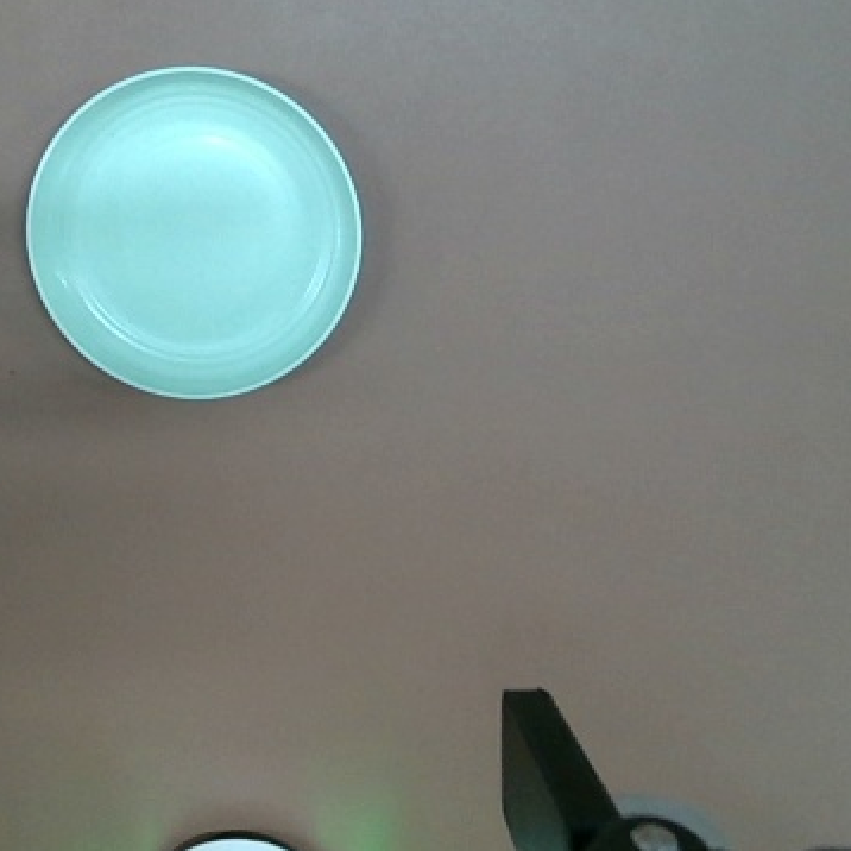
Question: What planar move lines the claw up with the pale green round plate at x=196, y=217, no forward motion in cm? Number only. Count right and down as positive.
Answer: (-5.4, -9.2)

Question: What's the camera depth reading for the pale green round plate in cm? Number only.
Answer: 55.5

